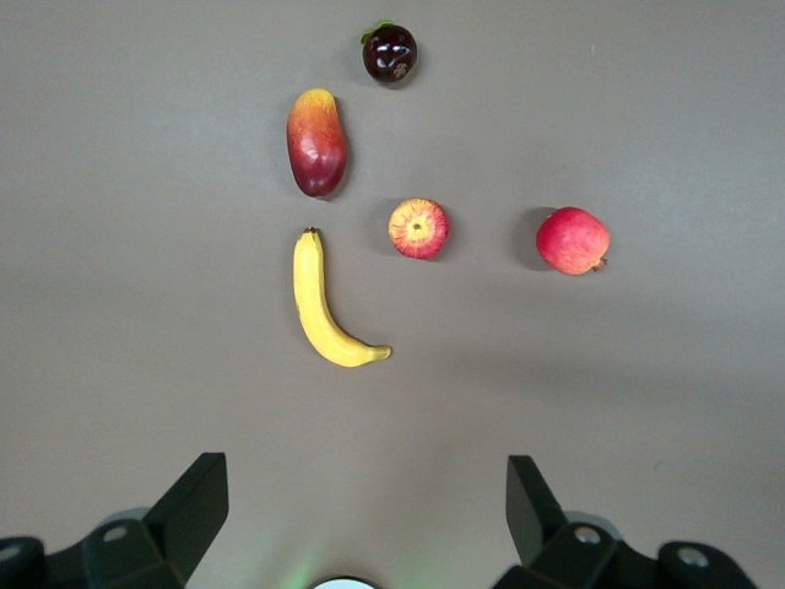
Operator: If each object's y is its pixel distance from the top edge of the image, which is nearer zero, the pinkish-red round fruit at (573, 239) or the banana? Format: JSON
Robot: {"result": "the pinkish-red round fruit"}
Operator: If the photo is rotated 90 degrees clockwise, which ends up farther left: the apple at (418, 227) or the banana? Format: JSON
Robot: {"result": "the banana"}
Operator: If the pinkish-red round fruit at (573, 239) were knocked straight sideways toward the farther of the photo's left and right edges, which edge would it head for, right or left? Format: JSON
Robot: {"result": "left"}
Operator: From the camera's spot, on which side of the apple should I tell someone to look for the pinkish-red round fruit at (573, 239), left or right? Format: JSON
Robot: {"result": "right"}
Operator: Which direction, right or left, in the camera's frame, would you tell someone to slide the gripper so it sits level with the banana side to side? Format: JSON
Robot: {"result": "left"}
